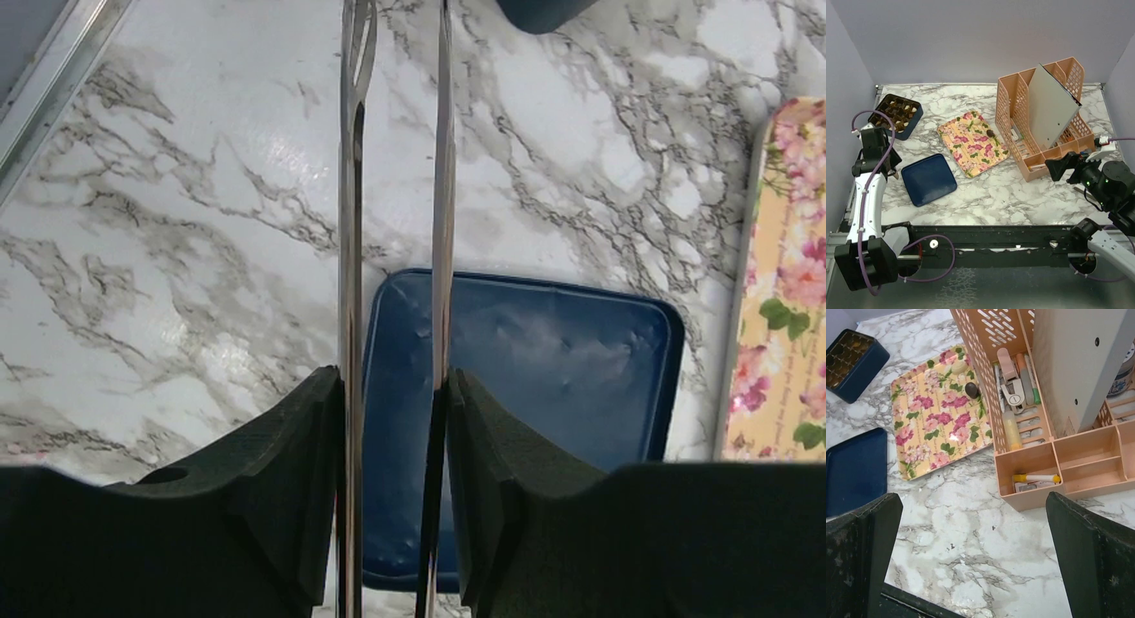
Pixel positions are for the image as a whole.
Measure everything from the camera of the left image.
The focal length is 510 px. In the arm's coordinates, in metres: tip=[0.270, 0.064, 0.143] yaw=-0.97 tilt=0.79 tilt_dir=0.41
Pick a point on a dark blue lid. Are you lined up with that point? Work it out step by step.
Dark blue lid: pixel (540, 373)
Spot straight below the gripper: (361, 325)
Error right in the picture ≈ 0.104 m
Error up in the picture ≈ -0.032 m
Picture right, in the arm's axes = (cos(yaw), sin(yaw)) = (cos(-0.97), sin(-0.97)) = (0.565, -0.825)
Picture up, in the arm's axes = (-sin(yaw), cos(yaw)) = (0.825, 0.565)
Move = error right × picture right + error up × picture up = 0.104 × (0.565, -0.825) + (-0.032) × (0.825, 0.565) = (0.032, -0.104) m
New position = tip + move = (0.270, 0.064) + (0.032, -0.104) = (0.302, -0.040) m
Length of the move = √(0.032² + (-0.104)²) = 0.109 m
Lined up (within 0.02 m)? 0.109 ≥ 0.02, so no
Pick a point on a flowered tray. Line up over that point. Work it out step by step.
Flowered tray: pixel (786, 284)
Spot straight below the gripper: (361, 325)
Error right in the picture ≈ 0.264 m
Error up in the picture ≈ 0.019 m
Picture right, in the arm's axes = (cos(yaw), sin(yaw)) = (cos(-0.97), sin(-0.97)) = (0.565, -0.825)
Picture up, in the arm's axes = (-sin(yaw), cos(yaw)) = (0.825, 0.565)
Move = error right × picture right + error up × picture up = 0.264 × (0.565, -0.825) + 0.019 × (0.825, 0.565) = (0.165, -0.207) m
New position = tip + move = (0.270, 0.064) + (0.165, -0.207) = (0.435, -0.143) m
Length of the move = √(0.165² + (-0.207)²) = 0.265 m
Lined up before the move (within 0.02 m)? 0.265 ≥ 0.02, so no
